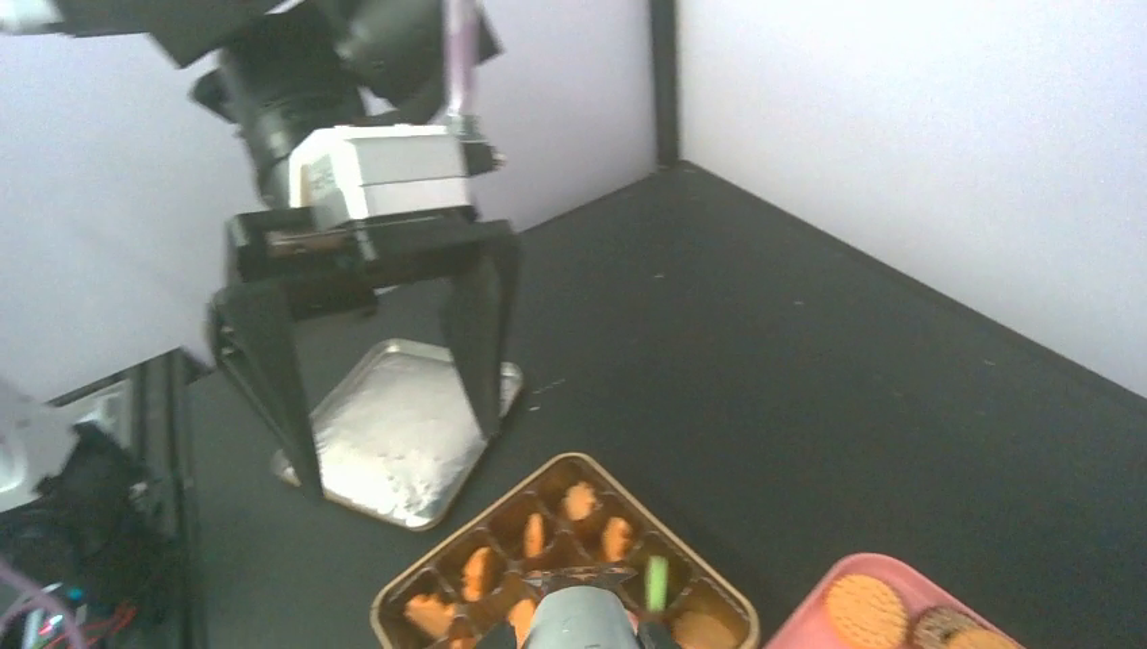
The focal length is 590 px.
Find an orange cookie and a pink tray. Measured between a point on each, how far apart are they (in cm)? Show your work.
Orange cookie: pixel (862, 601), depth: about 37.4 cm
Pink tray: pixel (802, 622), depth: about 37.7 cm
Offset across the image: about 4.0 cm
Depth offset = 37.7 - 37.4 = 0.3 cm
Straight-line distance = sqrt(offset across the image^2 + depth offset^2) = sqrt(4.0^2 + 0.3^2) = 4.0 cm
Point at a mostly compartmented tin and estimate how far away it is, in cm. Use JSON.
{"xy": [567, 521], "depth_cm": 41.6}
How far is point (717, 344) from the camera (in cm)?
58.1
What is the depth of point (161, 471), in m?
0.558
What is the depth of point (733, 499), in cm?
45.4
